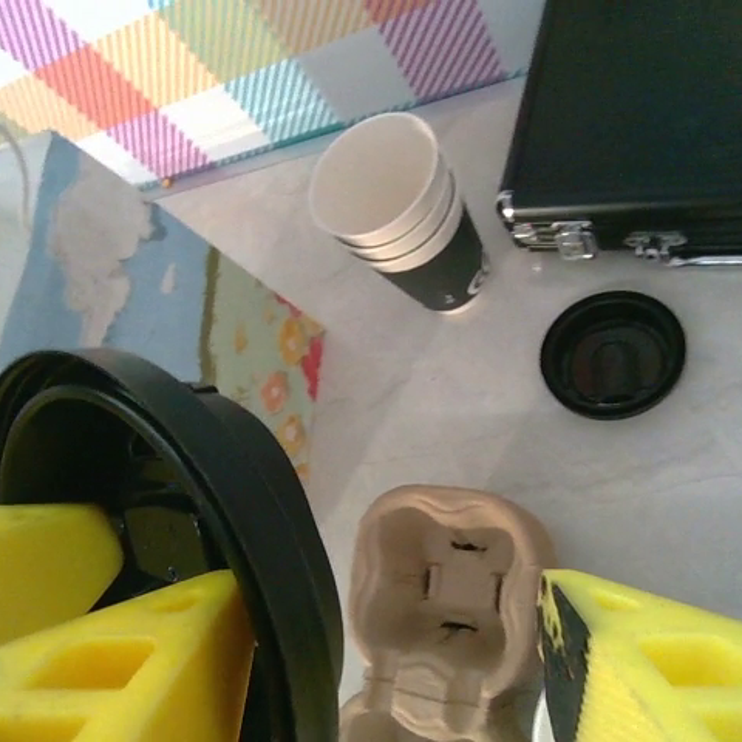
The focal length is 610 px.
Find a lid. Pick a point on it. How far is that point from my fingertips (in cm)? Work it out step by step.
Where the fingertips would meet: pixel (393, 602), depth: about 9.3 cm
Lid: pixel (616, 347), depth: about 40.2 cm
Ahead = object depth - fingertip depth = 40.2 - 9.3 = 30.9 cm
Right of the fingertips: about 15.3 cm
Down from the fingertips: about -5.2 cm
Straight-line distance = sqrt(ahead^2 + right^2 + down^2) = sqrt(30.9^2 + 15.3^2 + (-5.2)^2) = 34.9 cm
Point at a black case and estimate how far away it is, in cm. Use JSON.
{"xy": [694, 132], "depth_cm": 36.3}
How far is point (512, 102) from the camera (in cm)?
52.2
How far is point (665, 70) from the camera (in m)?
0.387
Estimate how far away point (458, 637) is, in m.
0.341
